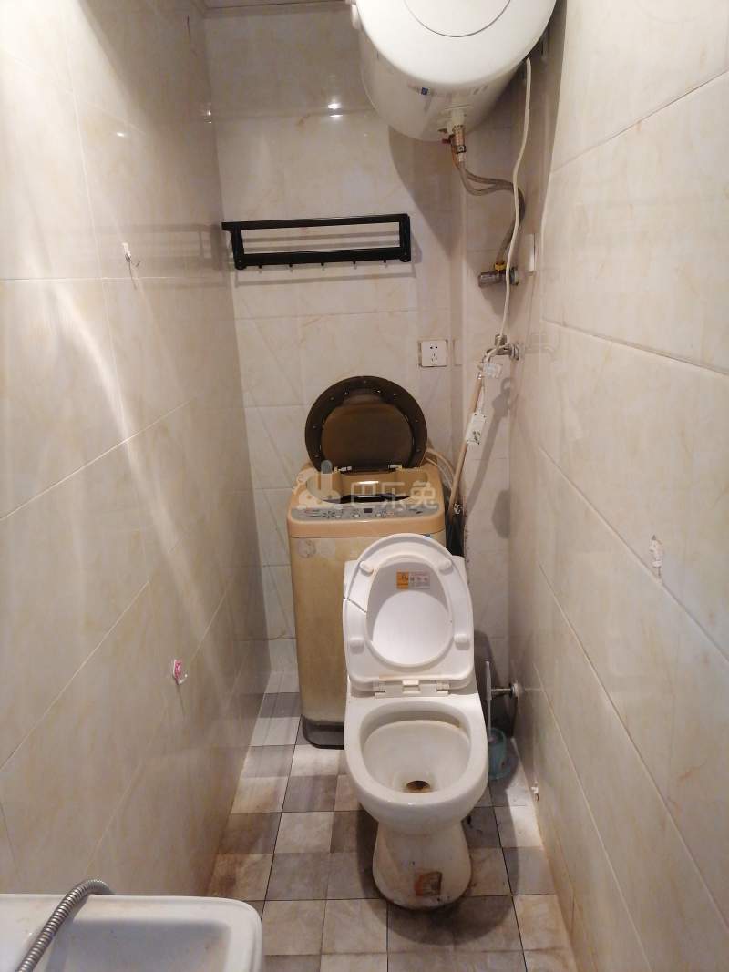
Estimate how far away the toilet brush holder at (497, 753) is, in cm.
217.8
